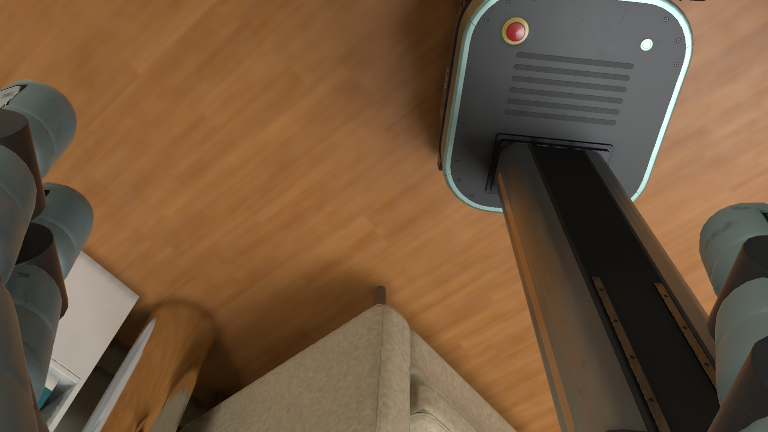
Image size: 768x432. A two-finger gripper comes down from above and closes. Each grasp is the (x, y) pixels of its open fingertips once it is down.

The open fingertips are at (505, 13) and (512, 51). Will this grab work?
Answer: Yes

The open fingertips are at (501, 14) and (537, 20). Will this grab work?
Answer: No

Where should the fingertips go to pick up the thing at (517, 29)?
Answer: [[501, 40], [529, 21]]

